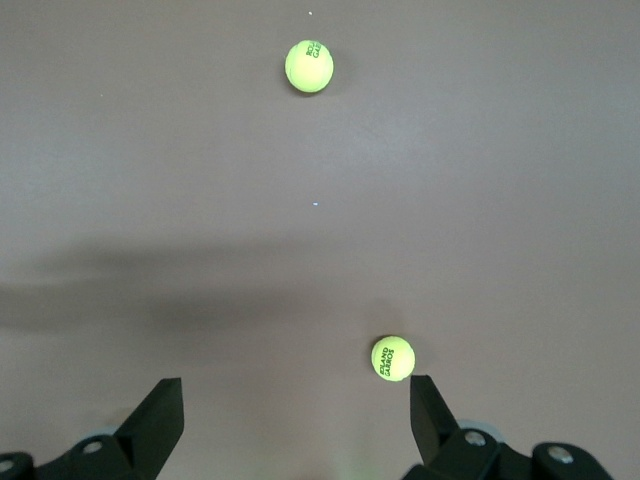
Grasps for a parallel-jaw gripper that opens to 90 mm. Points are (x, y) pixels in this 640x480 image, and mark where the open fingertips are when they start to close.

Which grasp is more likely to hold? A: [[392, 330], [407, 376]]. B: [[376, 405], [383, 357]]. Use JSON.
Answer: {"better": "A", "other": "finger_hits_object"}

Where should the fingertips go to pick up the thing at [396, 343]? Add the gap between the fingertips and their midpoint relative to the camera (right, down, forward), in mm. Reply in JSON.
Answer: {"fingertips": [[367, 366], [416, 345]], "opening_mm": 86, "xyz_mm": [113, 184, 623]}

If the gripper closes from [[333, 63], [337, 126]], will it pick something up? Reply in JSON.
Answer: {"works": false, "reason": "finger_hits_object"}

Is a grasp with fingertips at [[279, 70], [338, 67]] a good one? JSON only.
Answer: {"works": true}

